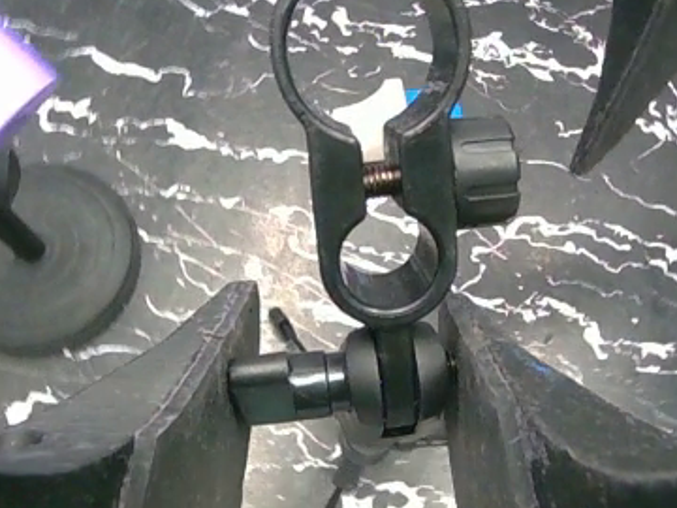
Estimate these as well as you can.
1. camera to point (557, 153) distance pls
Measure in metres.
0.486 metres
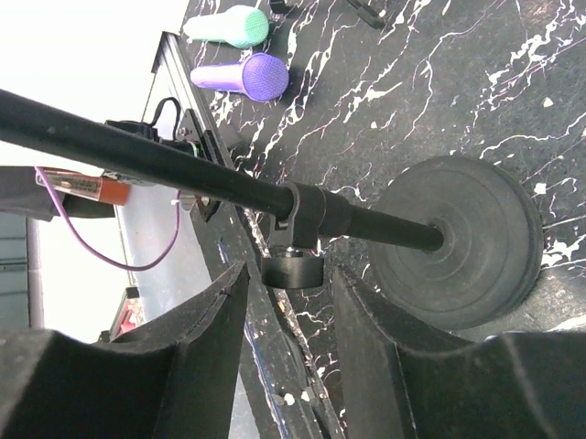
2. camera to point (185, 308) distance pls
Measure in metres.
0.095 metres
